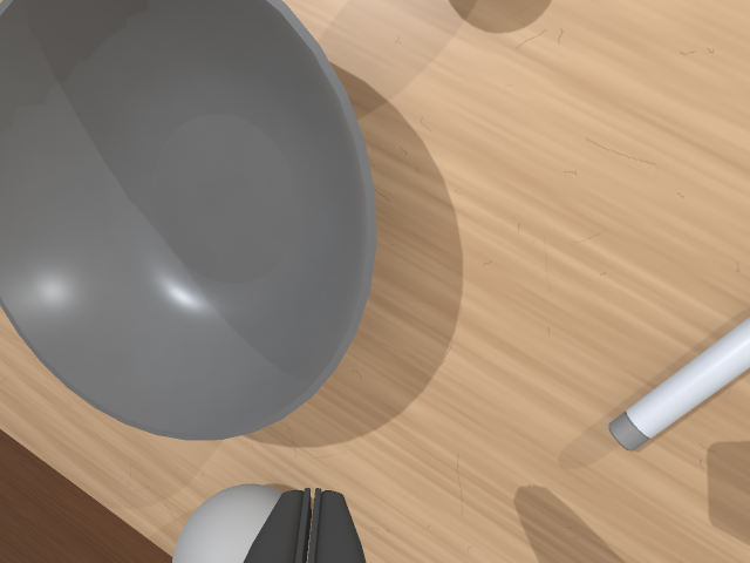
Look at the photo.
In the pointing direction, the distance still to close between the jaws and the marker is 68 mm.
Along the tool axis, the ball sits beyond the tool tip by 69 mm.
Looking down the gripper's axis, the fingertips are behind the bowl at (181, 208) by 159 mm.
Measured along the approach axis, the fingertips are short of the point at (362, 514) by 93 mm.
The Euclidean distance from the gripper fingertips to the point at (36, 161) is 210 mm.
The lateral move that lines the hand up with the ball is 52 mm left.
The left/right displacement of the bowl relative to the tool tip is 79 mm left.
